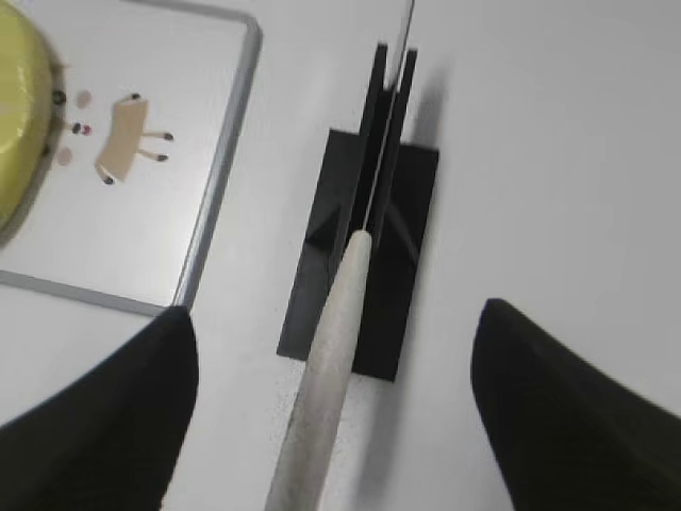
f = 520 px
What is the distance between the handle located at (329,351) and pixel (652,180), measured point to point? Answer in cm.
Around 27.2 cm.

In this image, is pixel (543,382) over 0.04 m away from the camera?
Yes.

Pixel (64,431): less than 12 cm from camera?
Yes.

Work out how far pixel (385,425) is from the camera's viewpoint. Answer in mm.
Around 328 mm.

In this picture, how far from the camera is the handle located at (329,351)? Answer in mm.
Around 200 mm.

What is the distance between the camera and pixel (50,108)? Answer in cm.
Around 35.5 cm.

